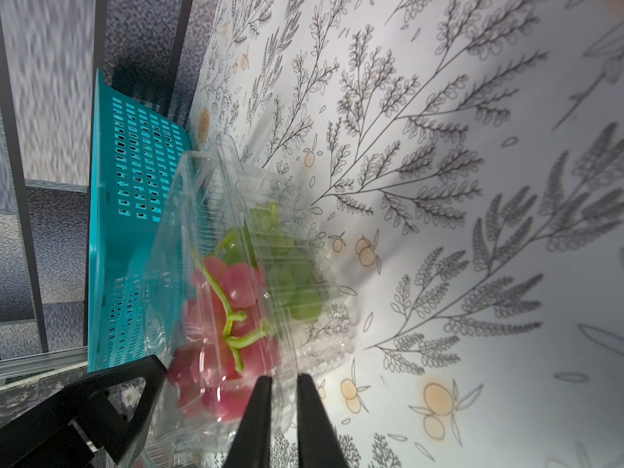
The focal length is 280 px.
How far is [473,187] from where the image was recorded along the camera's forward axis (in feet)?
0.352

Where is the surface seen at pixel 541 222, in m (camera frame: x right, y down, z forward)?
(0.068, -0.003, 0.094)

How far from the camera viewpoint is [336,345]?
0.152m

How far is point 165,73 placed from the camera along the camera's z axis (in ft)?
1.180

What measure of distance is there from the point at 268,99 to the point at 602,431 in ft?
0.726

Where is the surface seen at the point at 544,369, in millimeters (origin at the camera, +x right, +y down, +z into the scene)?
(68, 38, 93)

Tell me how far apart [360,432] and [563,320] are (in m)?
0.100

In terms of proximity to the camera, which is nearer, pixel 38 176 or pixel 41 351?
pixel 38 176

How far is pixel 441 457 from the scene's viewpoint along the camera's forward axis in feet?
0.377

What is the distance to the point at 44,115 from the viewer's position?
13.26 inches

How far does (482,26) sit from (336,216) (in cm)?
9.1

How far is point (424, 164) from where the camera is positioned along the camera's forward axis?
121mm

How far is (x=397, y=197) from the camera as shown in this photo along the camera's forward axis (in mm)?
129

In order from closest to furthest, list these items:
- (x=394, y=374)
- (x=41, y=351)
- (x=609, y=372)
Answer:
(x=609, y=372) → (x=394, y=374) → (x=41, y=351)

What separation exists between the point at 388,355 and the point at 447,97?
103 millimetres

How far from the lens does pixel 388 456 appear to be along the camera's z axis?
0.132 meters

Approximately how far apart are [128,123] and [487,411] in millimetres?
343

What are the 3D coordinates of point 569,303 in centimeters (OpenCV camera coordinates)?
(7.2, 1.8, 8.9)

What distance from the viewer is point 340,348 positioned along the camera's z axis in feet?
0.501

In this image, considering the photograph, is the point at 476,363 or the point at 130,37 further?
the point at 130,37

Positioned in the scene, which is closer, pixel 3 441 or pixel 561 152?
pixel 561 152

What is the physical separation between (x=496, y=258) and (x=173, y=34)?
409 millimetres

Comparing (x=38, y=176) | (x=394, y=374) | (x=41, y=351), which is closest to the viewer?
(x=394, y=374)
